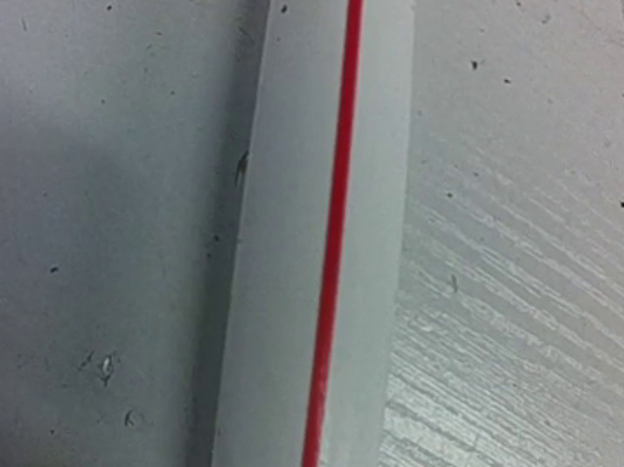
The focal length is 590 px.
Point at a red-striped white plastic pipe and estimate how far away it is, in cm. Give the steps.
Position in the image: (302, 391)
Edges: (236, 271), (394, 288)
Size in the image = sqrt((394 - 236)^2 + (288 - 271)^2) = 159 px
True size ≈ 2.6 cm
Distance from the camera = focal length * true size / size in the image = 590 * 2.6 / 159 = 9.6 cm
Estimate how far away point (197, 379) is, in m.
0.099
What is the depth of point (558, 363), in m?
0.105
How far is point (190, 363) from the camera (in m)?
0.099
